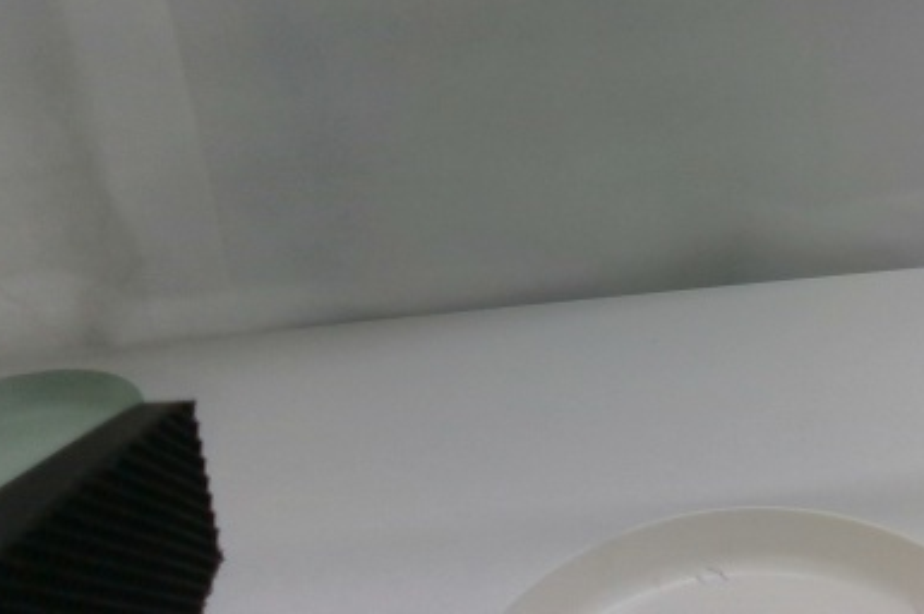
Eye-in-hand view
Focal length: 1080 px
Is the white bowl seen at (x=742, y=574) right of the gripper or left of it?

Right.

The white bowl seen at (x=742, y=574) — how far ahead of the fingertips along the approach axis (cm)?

Roughly 21.8 centimetres.

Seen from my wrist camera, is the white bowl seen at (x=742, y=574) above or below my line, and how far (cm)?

Down 19.2 centimetres.

